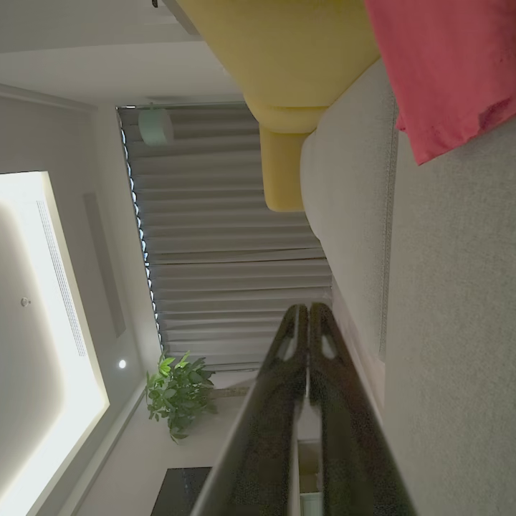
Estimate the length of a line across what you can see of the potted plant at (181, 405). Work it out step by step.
Physical size ≈ 68.8 cm
Edge pixels: (176, 363), (186, 436)
Size in the image = √((186 − 176)² + (436 − 363)²) = 74 px
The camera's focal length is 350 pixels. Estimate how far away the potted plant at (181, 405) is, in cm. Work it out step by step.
Distance = focal length × physical size ÷ size in the image = 350 × 68.8 ÷ 74 = 325.4 cm
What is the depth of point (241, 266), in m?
3.78
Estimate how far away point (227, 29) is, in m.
0.55
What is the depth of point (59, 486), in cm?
265.3
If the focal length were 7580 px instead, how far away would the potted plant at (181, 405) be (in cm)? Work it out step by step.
Distance = focal length × physical size ÷ size in the image = 7580 × 68.8 ÷ 74 = 7047.4 cm
